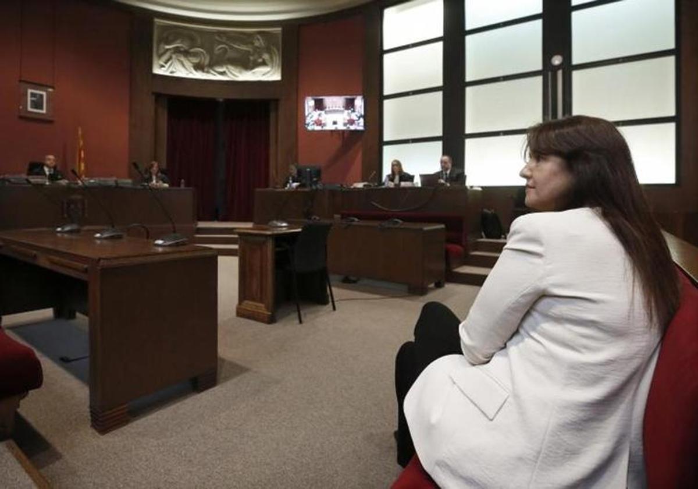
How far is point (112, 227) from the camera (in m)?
2.477
